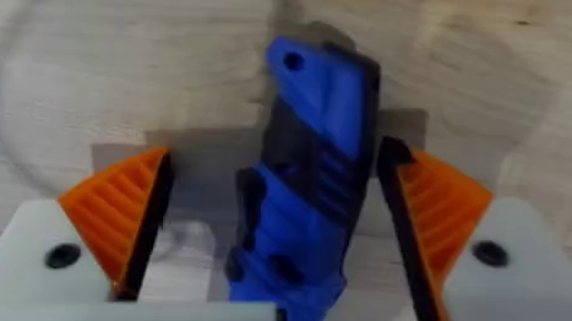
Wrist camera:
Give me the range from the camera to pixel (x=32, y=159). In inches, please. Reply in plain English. The estimated depth of pixel (x=32, y=159) from the camera is 8in.
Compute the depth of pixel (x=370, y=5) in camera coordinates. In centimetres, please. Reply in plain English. The distance between the lens and pixel (x=370, y=5) is 18cm.
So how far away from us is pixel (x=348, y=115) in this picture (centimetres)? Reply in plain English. Pixel (x=348, y=115) sits 17cm from the camera.
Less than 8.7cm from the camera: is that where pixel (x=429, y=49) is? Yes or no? no
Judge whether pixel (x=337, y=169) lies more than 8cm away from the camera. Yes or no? yes
